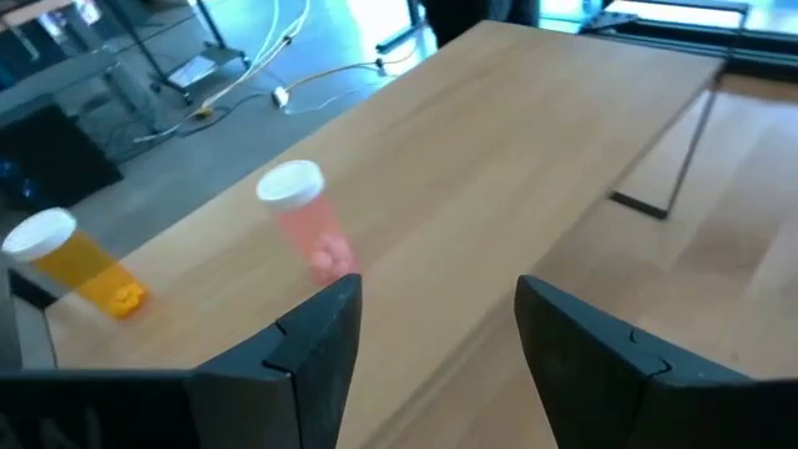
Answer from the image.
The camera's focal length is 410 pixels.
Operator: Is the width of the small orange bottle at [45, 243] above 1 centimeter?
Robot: Yes.
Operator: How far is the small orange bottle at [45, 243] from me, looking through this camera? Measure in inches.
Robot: Approx. 6.9 inches.
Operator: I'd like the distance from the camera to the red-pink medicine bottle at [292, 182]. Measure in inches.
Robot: Approx. 6.7 inches.
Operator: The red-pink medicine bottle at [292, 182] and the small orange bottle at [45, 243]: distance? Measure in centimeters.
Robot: Approx. 11.3 centimeters.
